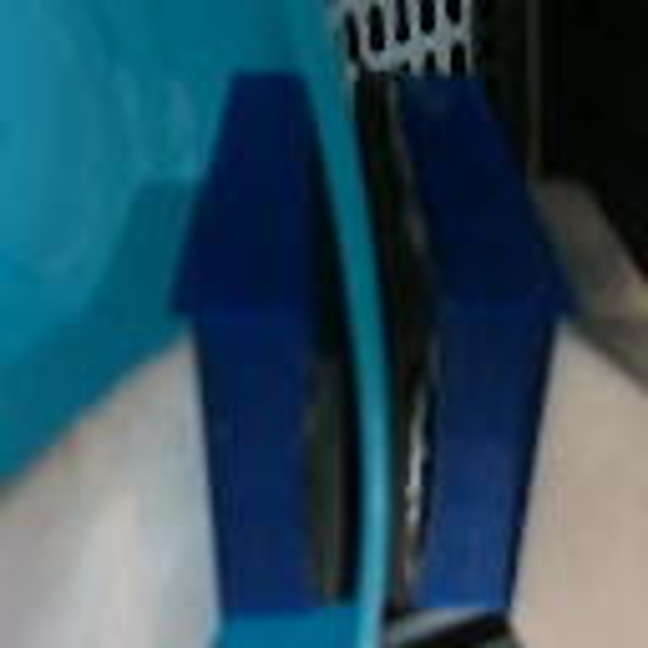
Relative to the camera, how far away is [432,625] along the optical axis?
0.31 m

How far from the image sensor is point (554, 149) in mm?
235

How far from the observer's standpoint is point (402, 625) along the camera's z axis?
1.022 ft

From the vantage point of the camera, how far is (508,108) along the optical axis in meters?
0.24

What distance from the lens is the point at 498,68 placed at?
0.23m

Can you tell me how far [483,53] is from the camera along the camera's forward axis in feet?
0.76
